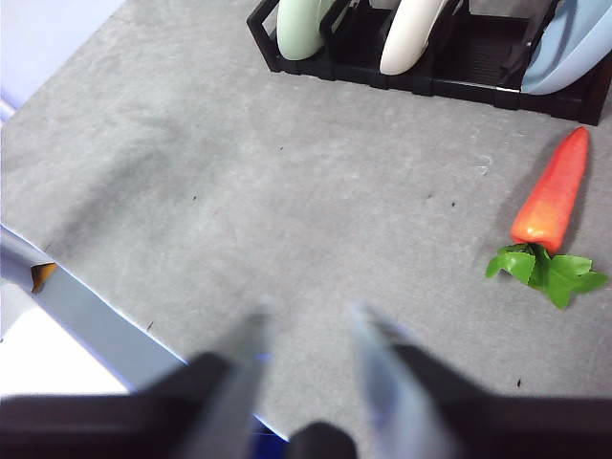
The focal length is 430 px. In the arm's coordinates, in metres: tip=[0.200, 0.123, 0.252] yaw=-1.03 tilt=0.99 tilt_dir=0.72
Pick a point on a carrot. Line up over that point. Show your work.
Carrot: at (552, 202)
Spot straight below the gripper: (397, 439)
Error right in the picture ~ 0.149 m
Error up in the picture ~ 0.164 m
Picture right, in the arm's axes = (cos(yaw), sin(yaw)) = (cos(-1.03), sin(-1.03)) = (0.515, -0.857)
Picture up, in the arm's axes = (-sin(yaw), cos(yaw)) = (0.857, 0.515)
Move = error right * picture right + error up * picture up = 0.149 * (0.515, -0.857) + 0.164 * (0.857, 0.515) = (0.217, -0.043) m
Target = tip + move = (0.200, 0.123) + (0.217, -0.043) = (0.417, 0.080) m
Length of the move = sqrt(0.217**2 + (-0.043)**2) = 0.221 m
Lined up before moving (within 0.02 m)? 0.221 >= 0.02, so no
